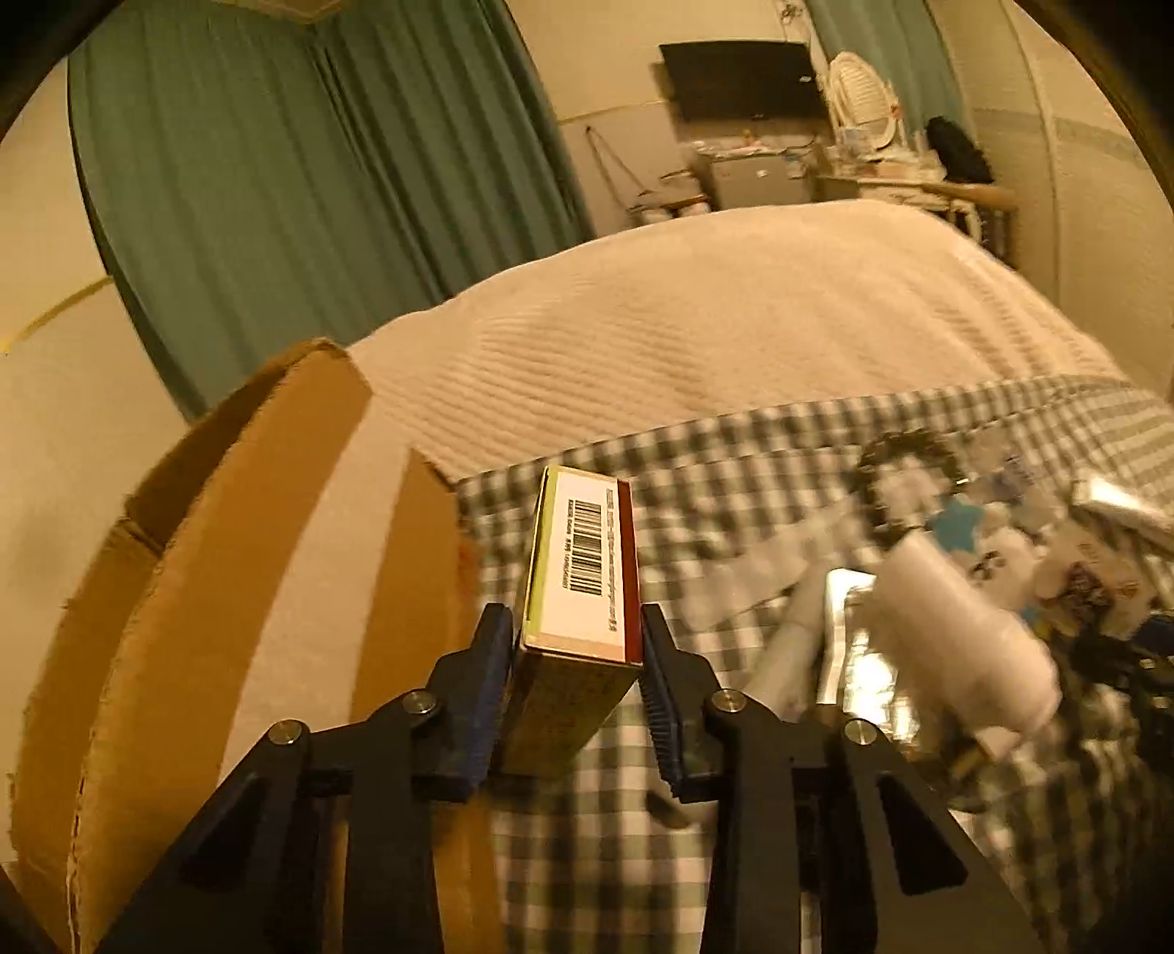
Question: How far away from the viewer does the small barcoded carton at column 577, row 614 sit? Tell me briefly.
Answer: 105mm, roughly.

Question: Teleop here, how wide is the small barcoded carton at column 577, row 614 so I can set the jaws? Tell me briefly.
Answer: Around 30mm across.

